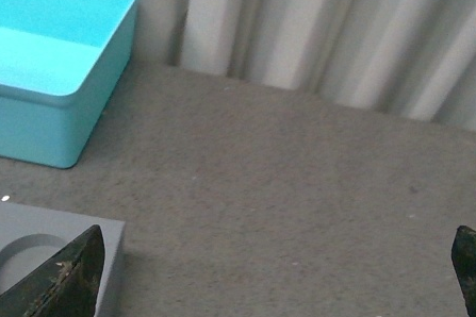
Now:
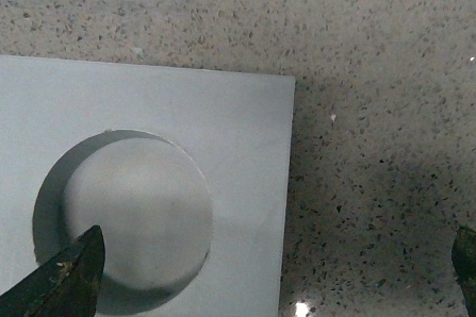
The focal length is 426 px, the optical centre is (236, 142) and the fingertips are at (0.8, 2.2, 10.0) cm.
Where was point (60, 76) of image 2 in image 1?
[21, 210]
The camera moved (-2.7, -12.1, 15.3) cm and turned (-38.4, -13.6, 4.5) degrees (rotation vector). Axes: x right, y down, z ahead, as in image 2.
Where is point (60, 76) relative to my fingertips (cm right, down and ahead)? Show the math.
Same point in image 1: (21, 210)
Lens distortion: small
With the camera's turn undone = (21, 210) rotated by (38.4, 13.6, -4.5) degrees = (117, -76)
Shift in y = -76 - 76 = -152 px
Pixels from centre = -76 - 142 = -218 px
Depth = (focal length * move down - pixels from centre * move ahead) / shift = (426 * (-12.1) - (-218) * 15.3) / (-152) = (-5154.6 - (-3335.4)) / (-152) = -1819.2 / (-152) = 12.0 cm
Right of the camera = (x - centre x) * depth / focal length = (60 - 236) * 12.0 / 426 = -5.0 cm
Down from the camera = (y - centre y) * depth / focal length = (76 - 142) * 12.0 / 426 = -1.9 cm
Offset = (right, down, depth) - fingertips = (-5.0, -1.9, 12.0) - (0.8, 2.2, 10.0) = (-5.8, -4.1, 2.0) cm
Is that point where the fingertips would close? no
